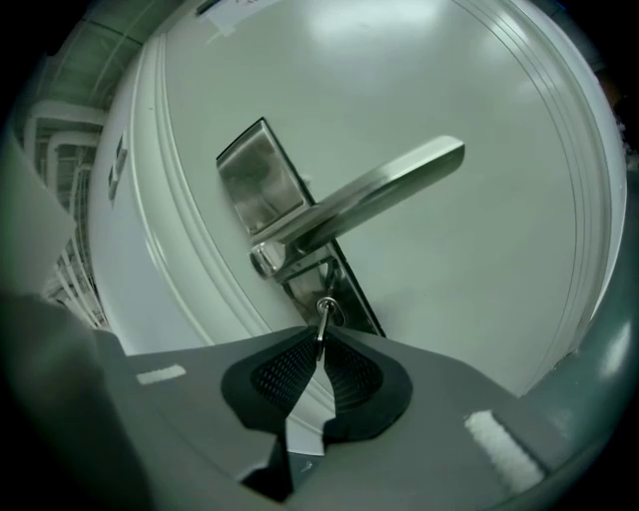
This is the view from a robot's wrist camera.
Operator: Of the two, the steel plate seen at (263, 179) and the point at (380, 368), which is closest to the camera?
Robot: the point at (380, 368)
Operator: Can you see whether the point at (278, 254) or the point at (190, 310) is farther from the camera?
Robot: the point at (190, 310)
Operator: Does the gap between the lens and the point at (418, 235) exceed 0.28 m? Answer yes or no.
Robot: no
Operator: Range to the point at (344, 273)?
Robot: 0.130 m
